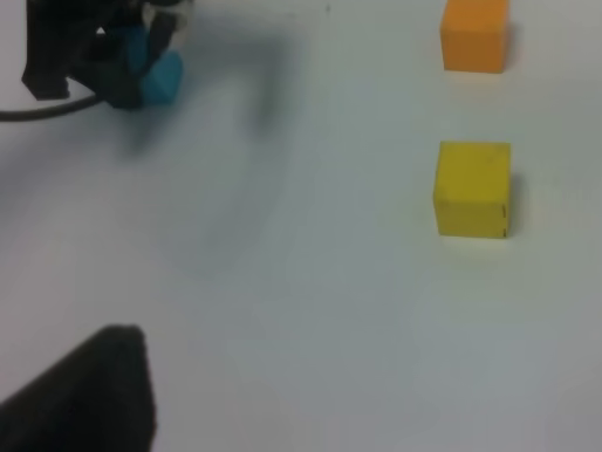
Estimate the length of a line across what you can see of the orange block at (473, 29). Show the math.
Real size ≈ 4.2 cm
Edge pixels: (440, 28), (507, 31)
Size in pixels = √((507 - 440)² + (31 - 28)²) = 67 px
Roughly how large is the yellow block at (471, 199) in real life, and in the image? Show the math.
Real size ≈ 5.3 cm
Edge pixels: (470, 237), (473, 143)
Size in pixels = √((473 - 470)² + (237 - 143)²) = 94 px
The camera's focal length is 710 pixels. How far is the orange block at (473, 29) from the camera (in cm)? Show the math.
Distance = focal length × real size / size in pixels = 710 × 4.2 / 67 = 44.5 cm
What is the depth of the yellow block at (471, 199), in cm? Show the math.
Distance = focal length × real size / size in pixels = 710 × 5.3 / 94 = 40.0 cm
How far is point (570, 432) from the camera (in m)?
0.336
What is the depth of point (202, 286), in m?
0.404
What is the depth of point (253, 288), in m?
0.400
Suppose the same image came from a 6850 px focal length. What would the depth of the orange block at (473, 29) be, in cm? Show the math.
Distance = focal length × real size / size in pixels = 6850 × 4.2 / 67 = 429.4 cm
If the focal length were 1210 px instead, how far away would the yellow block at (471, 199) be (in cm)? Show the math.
Distance = focal length × real size / size in pixels = 1210 × 5.3 / 94 = 68.2 cm
